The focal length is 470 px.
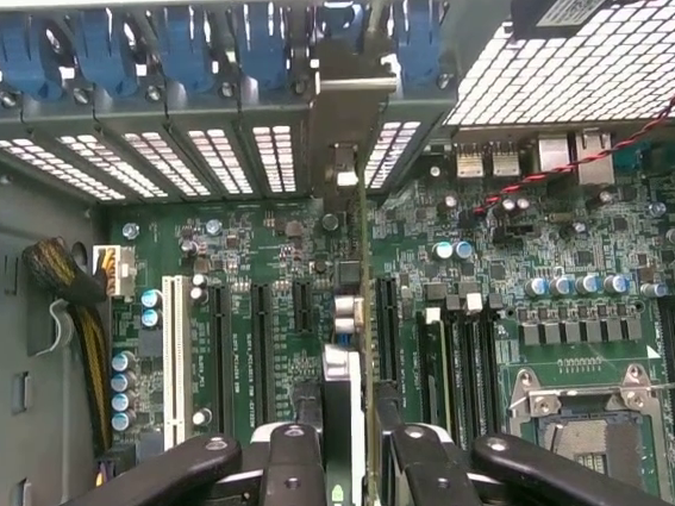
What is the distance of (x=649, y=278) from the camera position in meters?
0.242

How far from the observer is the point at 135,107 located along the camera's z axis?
0.128m

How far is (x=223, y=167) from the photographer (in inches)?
7.17

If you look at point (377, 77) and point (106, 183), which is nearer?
point (377, 77)

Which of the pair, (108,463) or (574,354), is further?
(574,354)

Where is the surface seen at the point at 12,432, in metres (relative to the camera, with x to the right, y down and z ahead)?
(-0.115, 0.064, 0.160)

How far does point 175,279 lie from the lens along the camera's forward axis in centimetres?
21.6

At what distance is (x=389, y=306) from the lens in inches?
8.94

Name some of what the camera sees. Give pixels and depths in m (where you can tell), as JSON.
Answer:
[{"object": "gpu", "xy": [358, 354]}, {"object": "motherboard", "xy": [238, 269], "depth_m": 0.231}]

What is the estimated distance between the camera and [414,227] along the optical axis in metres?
0.239

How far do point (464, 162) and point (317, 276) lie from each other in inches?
3.58

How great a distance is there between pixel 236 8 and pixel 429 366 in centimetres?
17.7

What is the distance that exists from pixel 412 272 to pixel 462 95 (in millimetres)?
90

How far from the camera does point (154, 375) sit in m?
0.222

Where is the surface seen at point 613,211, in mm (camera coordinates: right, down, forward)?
(143, -22, 247)

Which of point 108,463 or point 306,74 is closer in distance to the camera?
point 306,74

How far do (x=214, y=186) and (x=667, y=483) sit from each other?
25.7 cm

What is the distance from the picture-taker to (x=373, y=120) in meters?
0.143
